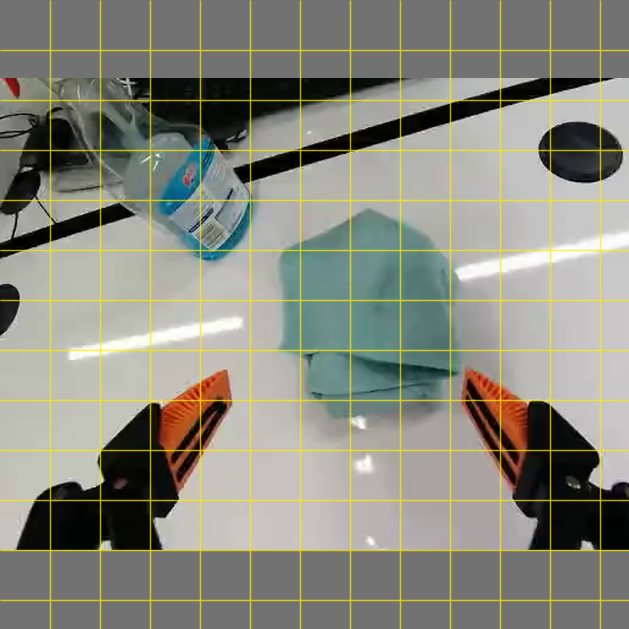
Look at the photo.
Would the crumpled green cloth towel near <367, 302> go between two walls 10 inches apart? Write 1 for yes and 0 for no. 1
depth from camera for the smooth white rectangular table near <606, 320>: 11 inches
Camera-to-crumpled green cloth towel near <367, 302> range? 11 inches
